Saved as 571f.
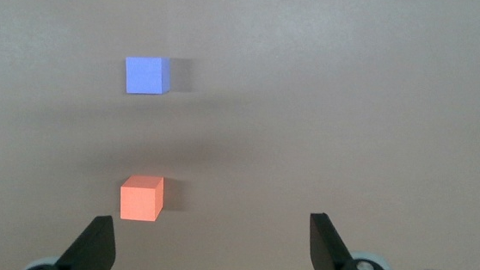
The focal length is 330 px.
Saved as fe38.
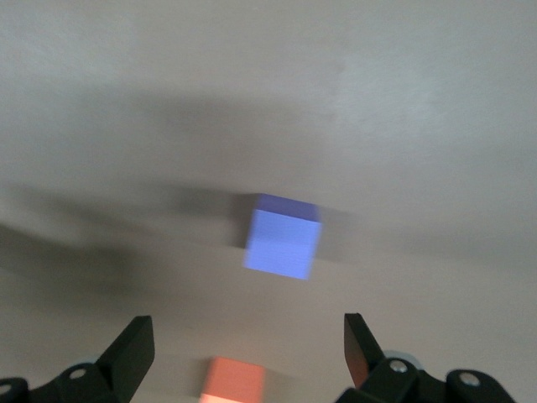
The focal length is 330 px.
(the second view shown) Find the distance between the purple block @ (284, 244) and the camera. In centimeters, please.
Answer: 30.2 cm
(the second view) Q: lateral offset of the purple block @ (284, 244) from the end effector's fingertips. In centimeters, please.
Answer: right by 2.5 cm
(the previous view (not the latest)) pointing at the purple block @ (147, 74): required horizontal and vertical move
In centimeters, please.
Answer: left by 13.0 cm, up by 5.6 cm
